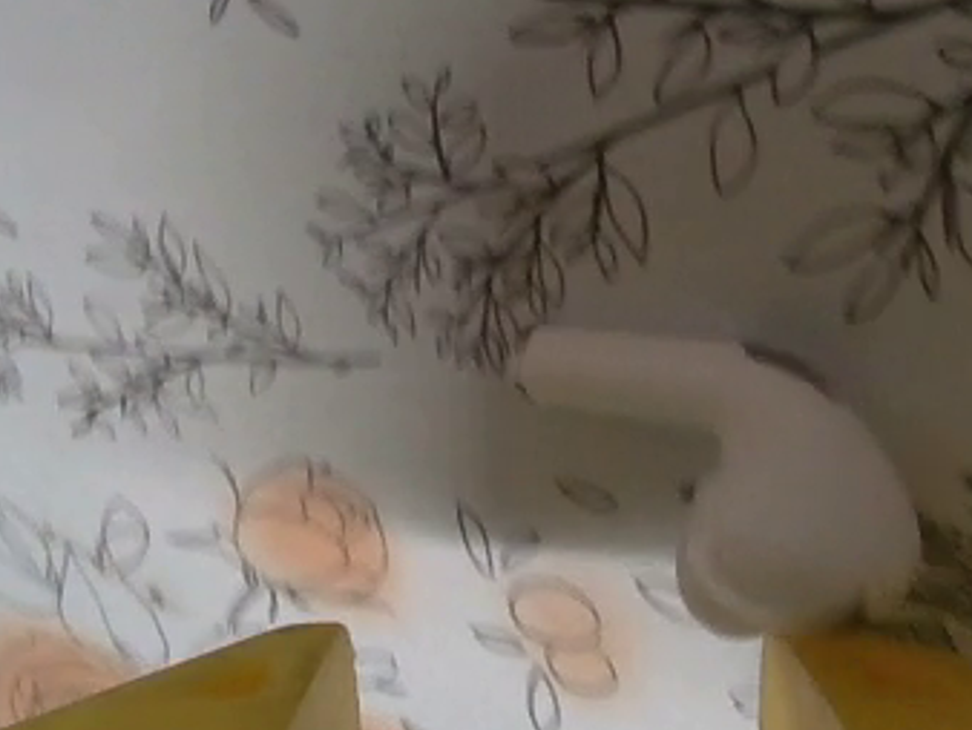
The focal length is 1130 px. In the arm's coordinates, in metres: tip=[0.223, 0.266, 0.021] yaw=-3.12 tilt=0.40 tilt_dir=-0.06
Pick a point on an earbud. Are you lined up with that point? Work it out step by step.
Earbud: pixel (803, 533)
Going straight down, the gripper lands at: (598, 600)
Error right in the picture ≈ 0.018 m
Error up in the picture ≈ 0.016 m
Picture right, in the arm's axes = (cos(yaw), sin(yaw)) = (cos(-3.12), sin(-3.12)) = (-1.000, -0.022)
Picture up, in the arm's axes = (-sin(yaw), cos(yaw)) = (0.022, -1.000)
Move = error right × picture right + error up × picture up = 0.018 × (-1.000, -0.022) + 0.016 × (0.022, -1.000) = (-0.018, -0.016) m
New position = tip + move = (0.223, 0.266) + (-0.018, -0.016) = (0.205, 0.250) m
Length of the move = √((-0.018)² + (-0.016)²) = 0.024 m
Lined up (within 0.02 m)? 0.024 ≥ 0.02, so no
